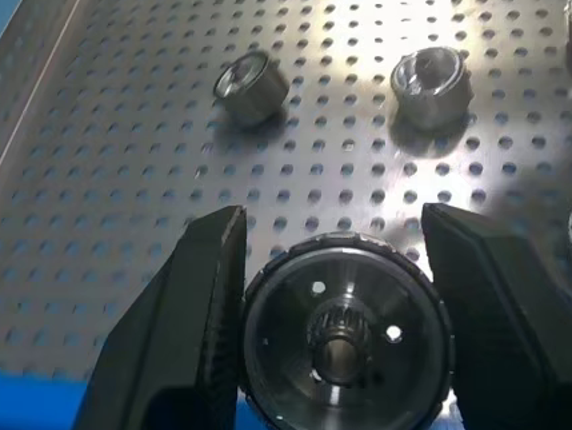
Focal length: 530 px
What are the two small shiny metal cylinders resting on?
A perforated metal surface

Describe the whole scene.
Two dark gripper jaws are on either side of a round, dark metal part with a toothed hub in its center. Beyond it, two short shiny cylinders sit apart on a metal sheet full of small holes. A strip of blue shows along the bottom left.

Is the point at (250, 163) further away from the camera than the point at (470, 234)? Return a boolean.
True

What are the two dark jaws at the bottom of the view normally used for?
They are used to grip and hold objects.

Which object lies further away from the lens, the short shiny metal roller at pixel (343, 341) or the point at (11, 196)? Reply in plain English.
Between the short shiny metal roller at pixel (343, 341) and the point at (11, 196), the one lying at greater depth is the point at (11, 196).

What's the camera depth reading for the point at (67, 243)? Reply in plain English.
The point at (67, 243) has a depth from the camera of 26.0 centimetres.

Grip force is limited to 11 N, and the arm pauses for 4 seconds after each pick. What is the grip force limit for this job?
11 N

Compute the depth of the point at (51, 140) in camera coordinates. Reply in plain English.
The image puts the point at (51, 140) at a depth of 29.7 centimetres.

